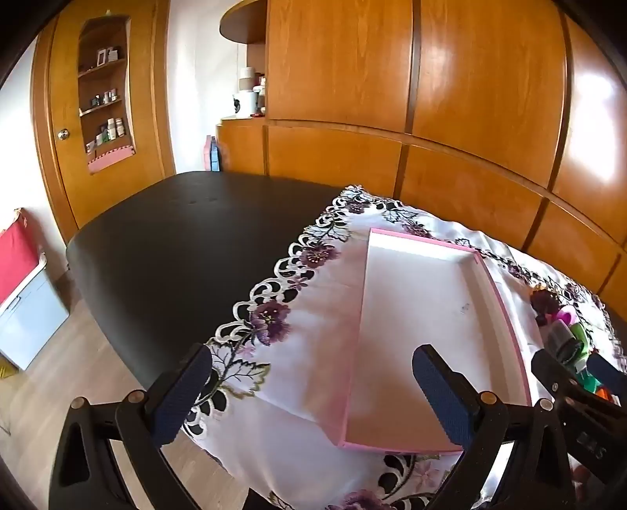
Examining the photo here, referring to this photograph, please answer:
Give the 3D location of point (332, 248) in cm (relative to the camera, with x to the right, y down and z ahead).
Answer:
(3.1, -4.0, 36.7)

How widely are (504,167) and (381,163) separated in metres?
0.308

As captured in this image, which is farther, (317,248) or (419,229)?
(419,229)

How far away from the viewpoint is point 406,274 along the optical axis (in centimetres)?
31.9

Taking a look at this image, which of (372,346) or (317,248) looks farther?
(317,248)

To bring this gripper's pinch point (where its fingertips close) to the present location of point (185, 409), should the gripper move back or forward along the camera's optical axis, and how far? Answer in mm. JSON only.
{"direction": "back", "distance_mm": 57}

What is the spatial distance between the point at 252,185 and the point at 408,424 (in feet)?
2.011

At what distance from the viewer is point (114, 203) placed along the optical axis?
4.090 feet

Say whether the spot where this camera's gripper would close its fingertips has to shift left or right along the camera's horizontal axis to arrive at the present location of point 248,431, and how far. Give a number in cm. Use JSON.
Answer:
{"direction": "left", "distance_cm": 5.2}

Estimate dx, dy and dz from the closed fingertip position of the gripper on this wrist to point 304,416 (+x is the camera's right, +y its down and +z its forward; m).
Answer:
(-0.006, 0.085, 0.048)

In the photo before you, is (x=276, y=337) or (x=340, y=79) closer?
(x=276, y=337)

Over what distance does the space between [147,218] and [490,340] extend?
27.42 inches

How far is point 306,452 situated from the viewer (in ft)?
0.506

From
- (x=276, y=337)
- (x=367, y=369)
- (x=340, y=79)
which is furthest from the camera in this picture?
(x=340, y=79)

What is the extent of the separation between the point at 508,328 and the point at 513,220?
0.395 m

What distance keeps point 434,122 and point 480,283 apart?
36.9 centimetres

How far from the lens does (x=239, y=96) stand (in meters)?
0.635

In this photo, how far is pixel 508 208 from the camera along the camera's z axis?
0.424m

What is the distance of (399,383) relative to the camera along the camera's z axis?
0.199 meters

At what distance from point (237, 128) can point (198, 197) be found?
30.4 cm

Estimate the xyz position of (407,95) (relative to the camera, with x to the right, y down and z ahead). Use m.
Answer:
(0.214, -0.397, 0.396)

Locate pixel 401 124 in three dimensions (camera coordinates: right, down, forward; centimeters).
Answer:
(20.5, -34.2, 44.6)

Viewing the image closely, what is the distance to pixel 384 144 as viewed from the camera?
19.45 inches

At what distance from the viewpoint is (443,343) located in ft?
0.761

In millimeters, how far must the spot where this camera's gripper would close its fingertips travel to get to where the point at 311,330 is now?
122

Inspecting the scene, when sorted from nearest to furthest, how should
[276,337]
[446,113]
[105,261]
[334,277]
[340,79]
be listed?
[276,337], [334,277], [105,261], [446,113], [340,79]

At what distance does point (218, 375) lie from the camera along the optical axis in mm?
203
